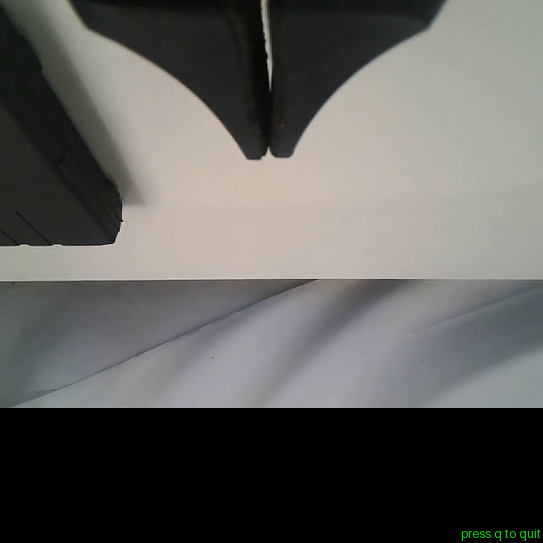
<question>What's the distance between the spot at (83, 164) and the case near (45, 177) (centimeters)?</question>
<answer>4.2 centimeters</answer>
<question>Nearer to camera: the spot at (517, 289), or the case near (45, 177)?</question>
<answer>The case near (45, 177)</answer>
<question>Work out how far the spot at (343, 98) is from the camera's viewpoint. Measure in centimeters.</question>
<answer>35.5 centimeters</answer>
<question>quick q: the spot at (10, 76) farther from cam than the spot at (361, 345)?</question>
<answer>No</answer>
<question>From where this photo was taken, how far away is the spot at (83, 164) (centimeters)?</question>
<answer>38.9 centimeters</answer>
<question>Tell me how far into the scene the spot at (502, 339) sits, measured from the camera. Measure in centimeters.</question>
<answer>84.7 centimeters</answer>
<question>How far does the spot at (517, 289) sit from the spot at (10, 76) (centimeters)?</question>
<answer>97.4 centimeters</answer>
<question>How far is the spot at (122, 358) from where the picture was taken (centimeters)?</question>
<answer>89.7 centimeters</answer>
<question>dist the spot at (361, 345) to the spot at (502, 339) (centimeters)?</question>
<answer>27.9 centimeters</answer>
